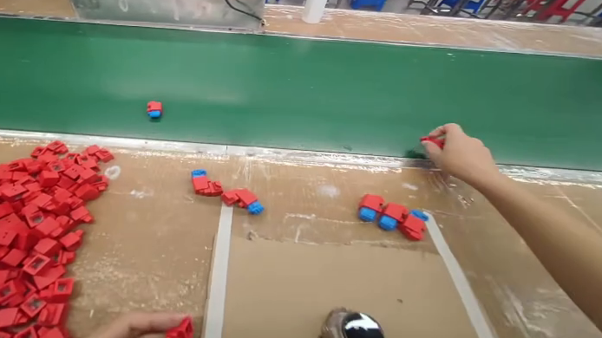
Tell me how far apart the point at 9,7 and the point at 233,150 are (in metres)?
1.118

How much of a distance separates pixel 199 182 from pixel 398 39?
3.134ft

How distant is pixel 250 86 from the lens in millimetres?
872

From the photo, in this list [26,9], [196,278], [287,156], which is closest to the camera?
[196,278]

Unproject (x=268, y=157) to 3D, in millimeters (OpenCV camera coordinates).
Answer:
(-53, -25, 461)

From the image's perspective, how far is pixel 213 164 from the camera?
0.423 metres

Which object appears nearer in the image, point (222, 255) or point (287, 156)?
point (222, 255)

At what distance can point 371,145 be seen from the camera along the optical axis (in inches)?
41.50

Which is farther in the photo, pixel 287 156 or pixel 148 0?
pixel 148 0

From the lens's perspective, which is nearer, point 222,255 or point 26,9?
point 222,255

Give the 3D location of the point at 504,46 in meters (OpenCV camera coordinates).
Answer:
(0.704, -0.576, 1.065)

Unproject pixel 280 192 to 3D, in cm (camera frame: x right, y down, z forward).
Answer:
(-3.2, 4.3, 42.3)

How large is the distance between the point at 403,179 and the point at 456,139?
0.357ft

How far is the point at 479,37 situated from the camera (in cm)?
107.8

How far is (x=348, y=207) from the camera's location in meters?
0.440

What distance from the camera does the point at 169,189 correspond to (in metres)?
0.378

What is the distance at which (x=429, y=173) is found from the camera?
52.4 cm

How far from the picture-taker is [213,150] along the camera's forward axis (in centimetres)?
44.1

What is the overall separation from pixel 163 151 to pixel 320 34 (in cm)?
75.4

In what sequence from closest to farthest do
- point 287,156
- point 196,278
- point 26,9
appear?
1. point 196,278
2. point 287,156
3. point 26,9

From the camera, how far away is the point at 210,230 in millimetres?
361

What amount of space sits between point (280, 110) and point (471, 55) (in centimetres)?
66.5

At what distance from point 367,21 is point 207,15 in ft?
2.111
